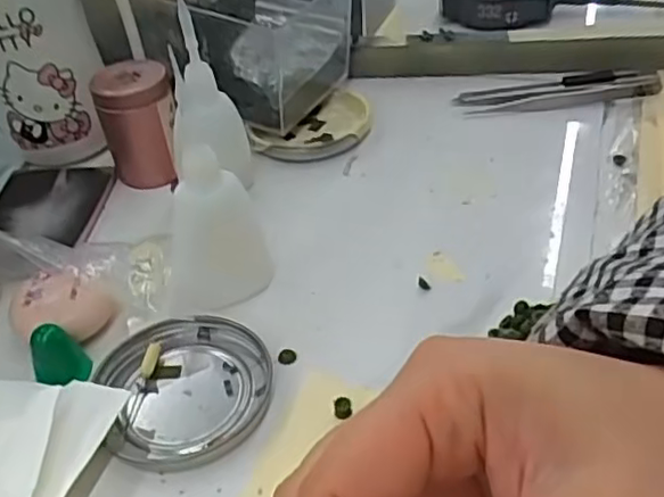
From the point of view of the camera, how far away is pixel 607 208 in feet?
1.295

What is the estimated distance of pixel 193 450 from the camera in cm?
29.3

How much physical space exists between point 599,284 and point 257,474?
5.79 inches

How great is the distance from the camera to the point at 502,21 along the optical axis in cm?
56.0

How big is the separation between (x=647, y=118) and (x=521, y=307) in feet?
0.620

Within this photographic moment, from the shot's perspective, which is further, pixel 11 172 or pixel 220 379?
pixel 11 172

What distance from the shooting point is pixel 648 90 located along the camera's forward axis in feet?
1.563

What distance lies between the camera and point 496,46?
51.4cm

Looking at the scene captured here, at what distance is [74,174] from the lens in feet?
1.483

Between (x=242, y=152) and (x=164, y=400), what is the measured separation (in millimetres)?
168

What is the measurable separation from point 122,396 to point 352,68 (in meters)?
0.314

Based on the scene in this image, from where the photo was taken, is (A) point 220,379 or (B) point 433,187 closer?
(A) point 220,379

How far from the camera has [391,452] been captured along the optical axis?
0.153m

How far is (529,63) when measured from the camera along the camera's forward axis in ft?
1.667

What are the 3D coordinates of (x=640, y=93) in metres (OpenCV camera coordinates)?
(0.199, -0.100, 0.474)

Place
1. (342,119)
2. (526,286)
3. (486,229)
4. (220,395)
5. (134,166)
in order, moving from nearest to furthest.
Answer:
(220,395)
(526,286)
(486,229)
(134,166)
(342,119)

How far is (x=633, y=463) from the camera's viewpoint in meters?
0.152

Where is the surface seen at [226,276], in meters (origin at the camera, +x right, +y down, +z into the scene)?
(-0.052, 0.014, 0.353)

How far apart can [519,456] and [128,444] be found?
0.194 metres

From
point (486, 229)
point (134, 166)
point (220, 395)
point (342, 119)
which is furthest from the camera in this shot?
point (342, 119)

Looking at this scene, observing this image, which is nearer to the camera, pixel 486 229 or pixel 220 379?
pixel 220 379

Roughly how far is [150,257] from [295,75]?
6.86 inches

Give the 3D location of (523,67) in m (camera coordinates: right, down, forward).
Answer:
(0.133, -0.126, 0.511)
